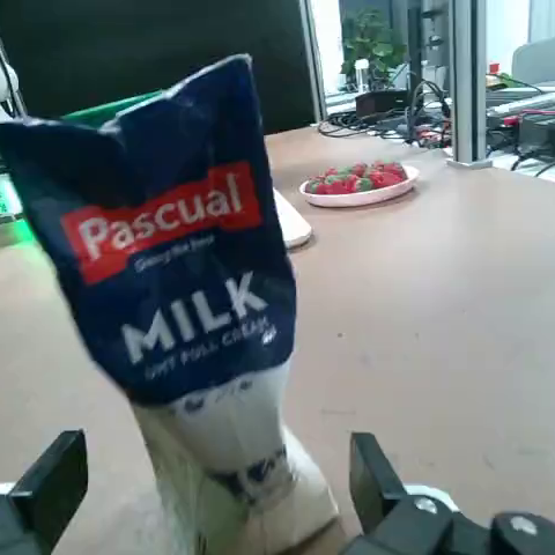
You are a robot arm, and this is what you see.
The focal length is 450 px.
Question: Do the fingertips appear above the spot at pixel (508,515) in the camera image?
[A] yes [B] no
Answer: [A]

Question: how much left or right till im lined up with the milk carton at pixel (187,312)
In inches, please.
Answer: left: 0.3 inches

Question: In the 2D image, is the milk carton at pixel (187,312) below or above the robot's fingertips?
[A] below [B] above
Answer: [B]

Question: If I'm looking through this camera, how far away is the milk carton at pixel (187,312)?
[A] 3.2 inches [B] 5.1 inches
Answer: [B]

